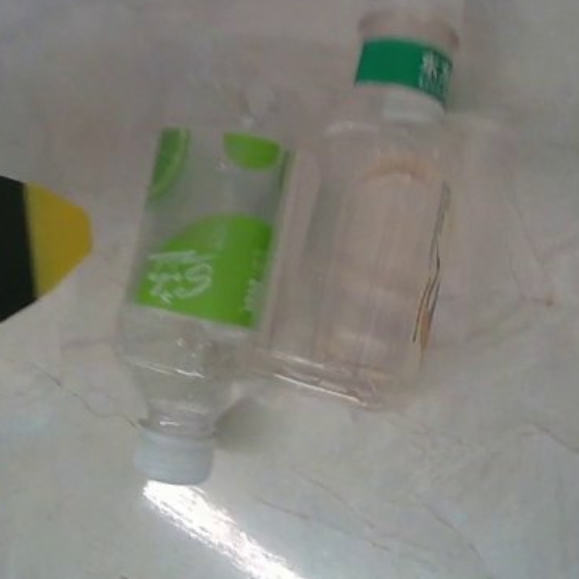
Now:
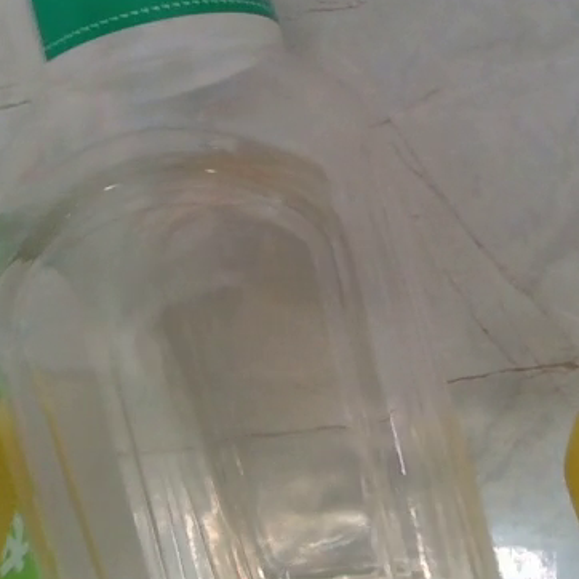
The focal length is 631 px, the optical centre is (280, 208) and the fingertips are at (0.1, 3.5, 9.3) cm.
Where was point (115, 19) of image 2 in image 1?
[390, 85]
